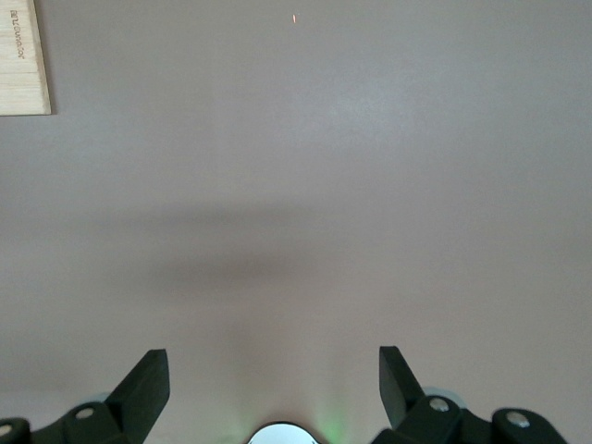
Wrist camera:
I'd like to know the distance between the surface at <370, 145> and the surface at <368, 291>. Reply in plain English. The estimated distance from the surface at <368, 291> to the surface at <370, 145> is 259mm.
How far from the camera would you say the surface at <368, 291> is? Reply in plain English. In this image, the depth of the surface at <368, 291> is roughly 649mm.
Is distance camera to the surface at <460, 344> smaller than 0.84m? yes
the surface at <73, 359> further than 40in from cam no
